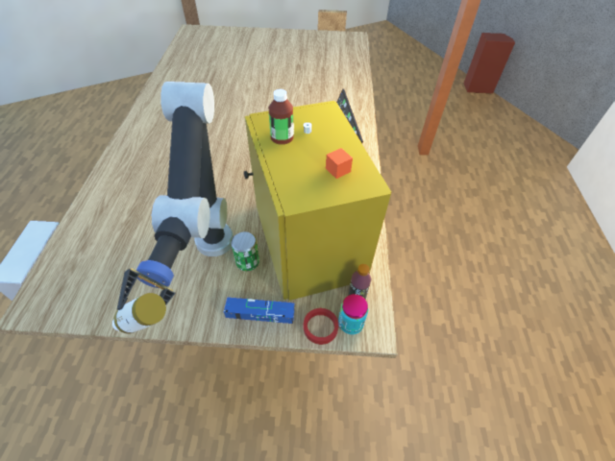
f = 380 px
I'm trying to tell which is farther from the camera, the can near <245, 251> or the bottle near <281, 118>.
The can.

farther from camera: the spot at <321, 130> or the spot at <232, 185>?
The spot at <232, 185>.

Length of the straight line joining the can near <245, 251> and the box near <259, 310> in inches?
6.8 in.

